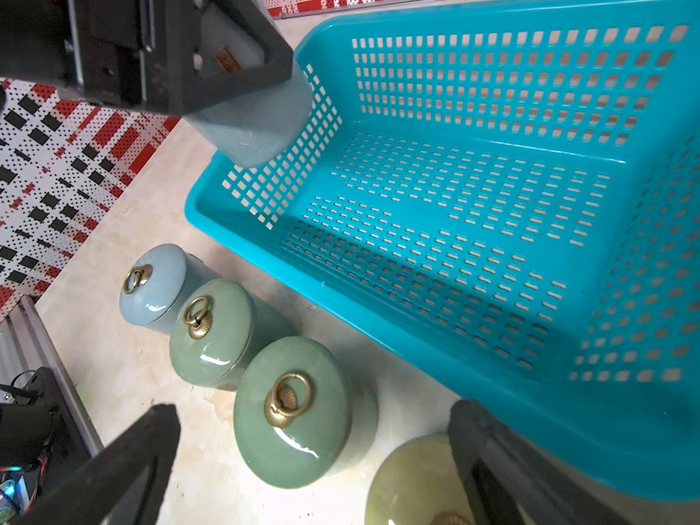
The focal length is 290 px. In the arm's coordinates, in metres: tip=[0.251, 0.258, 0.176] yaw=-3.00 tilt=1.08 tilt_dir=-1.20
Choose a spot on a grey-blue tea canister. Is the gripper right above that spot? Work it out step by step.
Grey-blue tea canister: at (256, 123)
Going straight down, the gripper lands at: (395, 447)
Offset right in the image ≈ -0.031 m
Offset up in the image ≈ 0.149 m
Image right, in the arm's axes = (cos(yaw), sin(yaw)) = (cos(-3.00), sin(-3.00)) = (-0.990, -0.141)
Image up, in the arm's axes = (-sin(yaw), cos(yaw)) = (0.141, -0.990)
Move = offset right × image right + offset up × image up = -0.031 × (-0.990, -0.141) + 0.149 × (0.141, -0.990) = (0.052, -0.143) m
New position = tip + move = (0.251, 0.258) + (0.052, -0.143) = (0.303, 0.115) m
Length of the move = √(0.052² + (-0.143)²) = 0.152 m
Lined up (within 0.02 m)? 0.152 ≥ 0.02, so no
